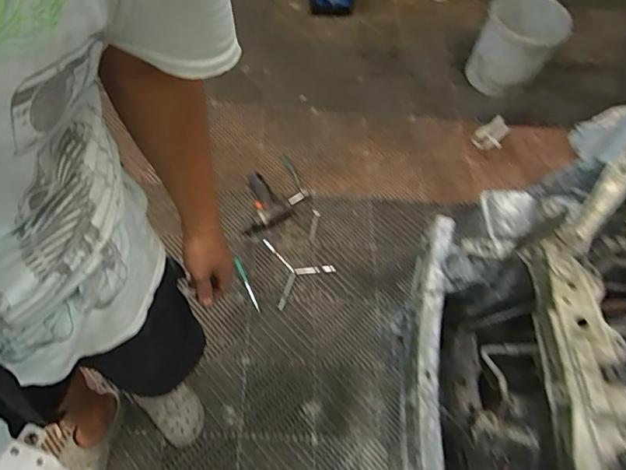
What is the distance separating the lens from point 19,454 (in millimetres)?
541

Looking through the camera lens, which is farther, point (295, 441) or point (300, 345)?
point (300, 345)

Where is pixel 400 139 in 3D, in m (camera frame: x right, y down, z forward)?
(0.337, -0.368, 1.794)

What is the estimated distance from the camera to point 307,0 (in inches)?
78.70

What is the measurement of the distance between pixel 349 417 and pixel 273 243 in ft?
1.881

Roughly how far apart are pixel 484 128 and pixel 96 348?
1.675m

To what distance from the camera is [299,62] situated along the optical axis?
1.947 m

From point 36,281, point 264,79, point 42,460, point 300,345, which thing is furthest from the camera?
point 264,79

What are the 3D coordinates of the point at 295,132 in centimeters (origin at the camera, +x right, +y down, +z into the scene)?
(-6.7, -39.2, 175.8)

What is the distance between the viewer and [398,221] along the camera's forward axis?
159.0 cm

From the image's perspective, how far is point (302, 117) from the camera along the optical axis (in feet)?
5.938

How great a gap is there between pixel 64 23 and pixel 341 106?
1696 mm

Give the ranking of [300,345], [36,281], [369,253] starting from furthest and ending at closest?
1. [369,253]
2. [300,345]
3. [36,281]

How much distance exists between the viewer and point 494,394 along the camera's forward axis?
43.19 inches

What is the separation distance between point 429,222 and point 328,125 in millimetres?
553

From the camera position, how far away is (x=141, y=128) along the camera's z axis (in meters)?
0.472

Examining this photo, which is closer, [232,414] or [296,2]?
[232,414]

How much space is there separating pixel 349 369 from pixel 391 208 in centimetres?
57.8

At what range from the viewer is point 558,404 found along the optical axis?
0.720 metres

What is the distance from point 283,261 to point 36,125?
1.230 metres

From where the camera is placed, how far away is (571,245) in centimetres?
85.3

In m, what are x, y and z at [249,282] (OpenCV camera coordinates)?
(-0.199, 0.146, 1.414)
